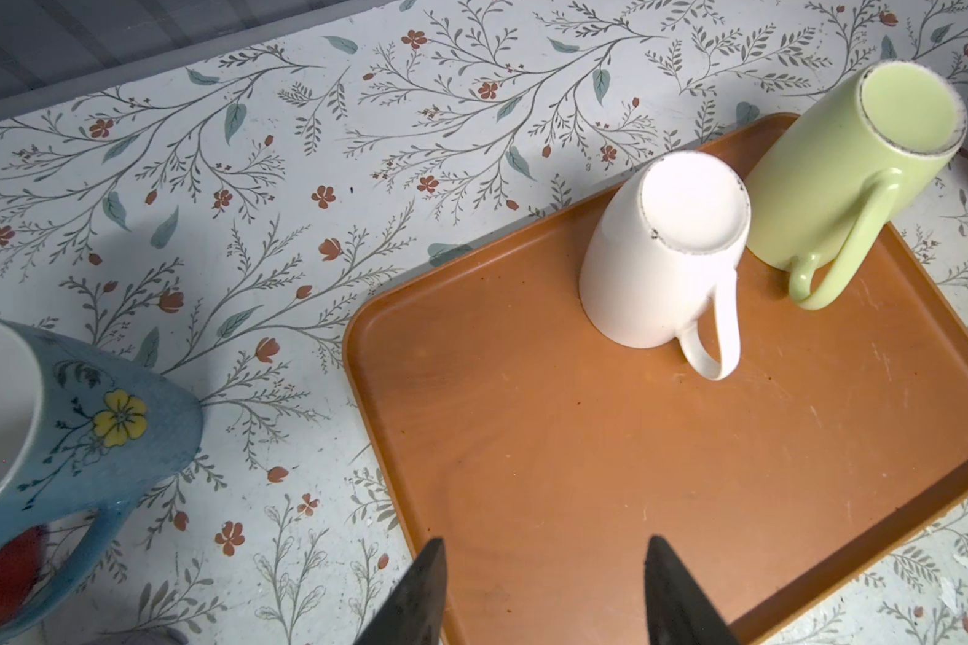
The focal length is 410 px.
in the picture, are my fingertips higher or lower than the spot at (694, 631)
In the picture, the fingertips appear higher than the spot at (694, 631).
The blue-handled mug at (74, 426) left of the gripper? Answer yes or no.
yes
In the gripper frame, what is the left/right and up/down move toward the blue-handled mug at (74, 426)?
Shift 19.4 centimetres left and 2.4 centimetres down.
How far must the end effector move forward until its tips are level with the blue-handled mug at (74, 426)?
The blue-handled mug at (74, 426): 7.2 centimetres.
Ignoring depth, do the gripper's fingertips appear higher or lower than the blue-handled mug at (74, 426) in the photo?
The gripper's fingertips are lower in the photo.
